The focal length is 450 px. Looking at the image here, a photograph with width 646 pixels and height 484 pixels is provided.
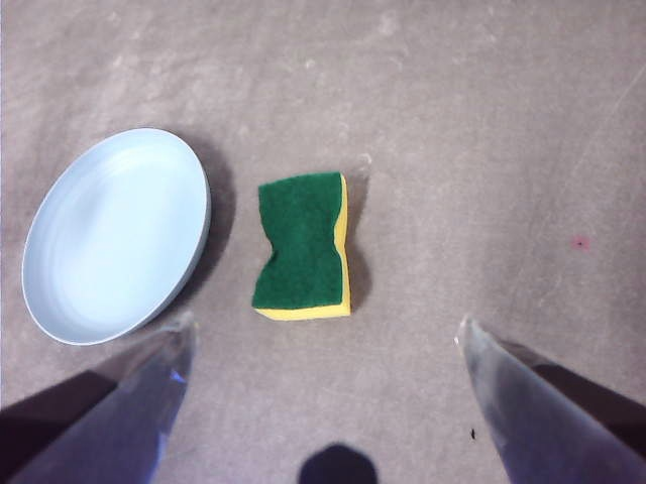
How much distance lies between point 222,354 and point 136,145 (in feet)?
0.727

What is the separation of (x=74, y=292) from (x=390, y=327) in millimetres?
297

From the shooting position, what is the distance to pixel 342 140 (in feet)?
1.237

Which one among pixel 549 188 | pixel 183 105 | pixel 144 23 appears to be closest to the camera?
pixel 549 188

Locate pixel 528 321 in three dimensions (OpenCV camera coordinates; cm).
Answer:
(12.1, 5.0, 28.1)

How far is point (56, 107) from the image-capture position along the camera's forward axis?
1.777 feet

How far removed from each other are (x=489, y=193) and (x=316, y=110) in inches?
6.60

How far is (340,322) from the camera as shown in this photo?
0.324m

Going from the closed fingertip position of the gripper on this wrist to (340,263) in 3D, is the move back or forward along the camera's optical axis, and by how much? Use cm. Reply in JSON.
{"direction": "forward", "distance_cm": 18.4}

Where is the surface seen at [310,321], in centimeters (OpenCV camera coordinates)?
(-1.5, 5.9, 33.3)

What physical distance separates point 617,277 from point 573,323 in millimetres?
37

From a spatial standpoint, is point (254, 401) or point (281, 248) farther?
point (281, 248)

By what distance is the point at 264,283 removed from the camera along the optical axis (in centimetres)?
32.0

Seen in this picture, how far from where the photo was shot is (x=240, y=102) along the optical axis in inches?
17.12

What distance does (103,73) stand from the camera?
0.530m

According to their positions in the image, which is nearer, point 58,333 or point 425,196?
point 425,196

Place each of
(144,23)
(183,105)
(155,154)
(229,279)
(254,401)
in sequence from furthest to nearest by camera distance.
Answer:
(144,23)
(183,105)
(155,154)
(229,279)
(254,401)

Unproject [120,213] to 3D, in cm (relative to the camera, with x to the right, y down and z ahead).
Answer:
(-20.0, -2.6, 43.5)

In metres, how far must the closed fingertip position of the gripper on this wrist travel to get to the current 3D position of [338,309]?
0.181

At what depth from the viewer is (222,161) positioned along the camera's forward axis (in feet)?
1.372

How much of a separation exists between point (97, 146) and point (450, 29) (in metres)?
0.344

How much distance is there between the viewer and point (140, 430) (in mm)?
56

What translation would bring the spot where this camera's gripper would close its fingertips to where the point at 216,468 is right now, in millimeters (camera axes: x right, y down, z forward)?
(-19, 6, -52)

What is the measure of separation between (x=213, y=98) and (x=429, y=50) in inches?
8.30

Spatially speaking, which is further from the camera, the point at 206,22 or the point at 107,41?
the point at 107,41

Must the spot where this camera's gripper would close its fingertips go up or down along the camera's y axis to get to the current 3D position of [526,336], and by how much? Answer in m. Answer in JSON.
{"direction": "down", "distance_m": 0.029}

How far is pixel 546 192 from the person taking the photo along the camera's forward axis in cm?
30.3
